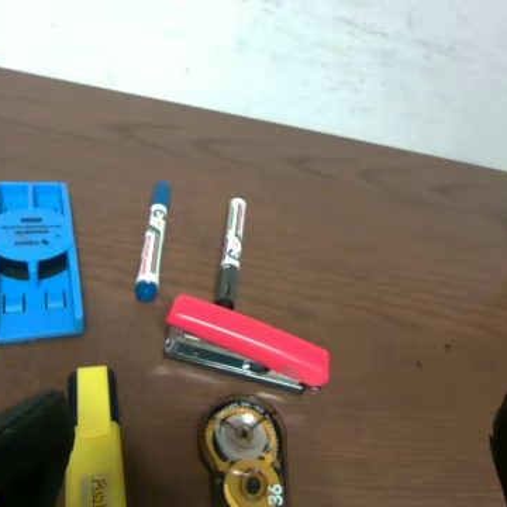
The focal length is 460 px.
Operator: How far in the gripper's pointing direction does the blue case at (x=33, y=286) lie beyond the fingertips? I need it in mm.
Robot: Roughly 173 mm ahead of the tips.
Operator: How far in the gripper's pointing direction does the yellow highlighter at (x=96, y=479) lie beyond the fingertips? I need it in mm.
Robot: Roughly 69 mm ahead of the tips.
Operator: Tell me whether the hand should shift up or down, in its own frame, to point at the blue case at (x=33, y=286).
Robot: The gripper should go down.
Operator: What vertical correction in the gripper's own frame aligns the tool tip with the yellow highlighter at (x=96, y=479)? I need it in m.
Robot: Go 0.111 m down.
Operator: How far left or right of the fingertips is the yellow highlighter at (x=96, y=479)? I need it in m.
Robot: Around 0.083 m to the left.
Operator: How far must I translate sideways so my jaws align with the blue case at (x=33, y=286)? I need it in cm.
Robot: Close to 15.2 cm to the left.
